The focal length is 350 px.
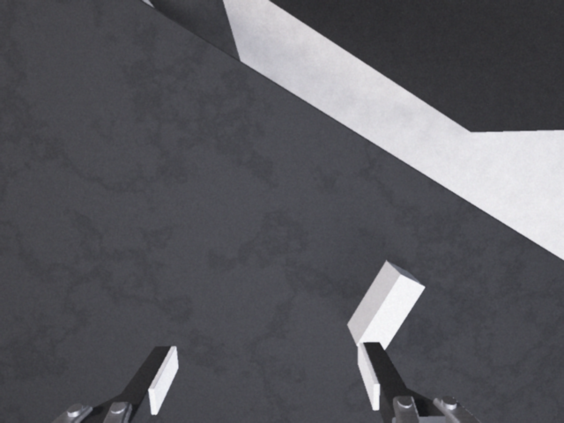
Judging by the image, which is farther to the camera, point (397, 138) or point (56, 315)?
point (397, 138)

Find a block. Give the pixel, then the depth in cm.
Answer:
[385, 305], 39.9 cm

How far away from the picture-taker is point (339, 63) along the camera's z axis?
1.242 m

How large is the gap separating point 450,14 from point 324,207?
0.578 metres

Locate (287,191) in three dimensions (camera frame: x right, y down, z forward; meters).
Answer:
(0.007, -0.023, 0.413)

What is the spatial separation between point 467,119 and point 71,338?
128.1 cm

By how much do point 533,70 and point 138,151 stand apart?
80.8 cm

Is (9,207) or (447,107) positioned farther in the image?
(447,107)

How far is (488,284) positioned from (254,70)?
0.393m

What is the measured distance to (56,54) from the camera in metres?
0.370

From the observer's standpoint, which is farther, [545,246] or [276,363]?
[545,246]

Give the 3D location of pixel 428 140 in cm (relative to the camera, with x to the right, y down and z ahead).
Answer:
(55.1, -26.7, 131.4)

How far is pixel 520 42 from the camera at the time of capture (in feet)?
2.232

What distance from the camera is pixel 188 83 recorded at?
0.383 meters

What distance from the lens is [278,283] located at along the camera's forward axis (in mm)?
436

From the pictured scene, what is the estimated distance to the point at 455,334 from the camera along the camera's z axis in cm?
46.4

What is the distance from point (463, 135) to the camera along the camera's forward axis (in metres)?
1.317

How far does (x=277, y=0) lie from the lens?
1146mm
